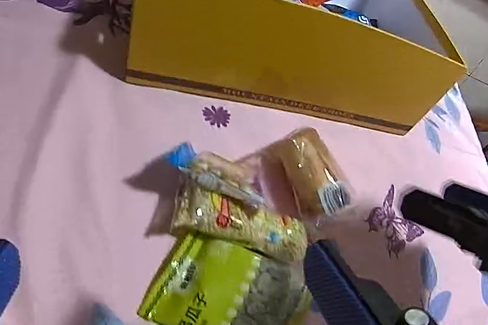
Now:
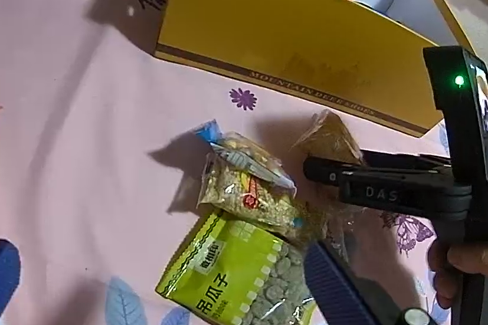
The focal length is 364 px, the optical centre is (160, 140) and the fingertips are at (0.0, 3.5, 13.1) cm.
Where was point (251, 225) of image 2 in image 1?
[228, 243]
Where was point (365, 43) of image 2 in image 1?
[338, 50]
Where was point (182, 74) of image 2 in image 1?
[153, 97]
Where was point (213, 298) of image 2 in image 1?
[193, 318]
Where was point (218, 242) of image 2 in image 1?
[195, 262]
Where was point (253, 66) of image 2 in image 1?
[224, 83]
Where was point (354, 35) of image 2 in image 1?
[325, 43]
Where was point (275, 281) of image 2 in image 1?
[255, 296]
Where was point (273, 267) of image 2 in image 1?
[252, 283]
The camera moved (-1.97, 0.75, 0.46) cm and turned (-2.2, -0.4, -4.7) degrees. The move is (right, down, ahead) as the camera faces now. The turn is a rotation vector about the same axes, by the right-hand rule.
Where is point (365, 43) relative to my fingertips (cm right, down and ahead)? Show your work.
Match in image 1: (338, 50)
Lens distortion: too large to triangulate
Depth by eye ≈ 26.1 cm
Right of the camera ≈ 17.2 cm
Down from the camera ≈ -8.1 cm
From the fingertips = (right, down, depth) - fingertips = (17.2, -8.1, 26.1) - (0.0, 3.5, 13.1) = (17.2, -11.6, 13.0) cm
Between the fingers? no
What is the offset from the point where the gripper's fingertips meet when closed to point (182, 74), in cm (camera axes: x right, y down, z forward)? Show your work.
Match in image 1: (153, 97)
Lens distortion: small
With the camera's turn undone = (153, 97) rotated by (2.2, 0.4, 4.7) degrees = (160, 82)
Disparity in x = 160 - 182 = -22 px
Pixels from centre = 160 - 160 = 0 px
Depth = (focal length × move right - pixels from centre × move ahead) / disparity = (364 × (-1.97) - 0 × 0.46) / (-22) = (-717.08 - 0) / (-22) = -717.08 / (-22) = 32.6 cm
Right of the camera = (x - centre x) × depth / focal length = (182 - 160) × 32.6 / 364 = 2.0 cm
Down from the camera = (y - centre y) × depth / focal length = (74 - 140) × 32.6 / 364 = -5.9 cm
From the fingertips = (right, down, depth) - fingertips = (2.0, -5.9, 32.6) - (0.0, 3.5, 13.1) = (2.0, -9.4, 19.5) cm
Between the fingers? no
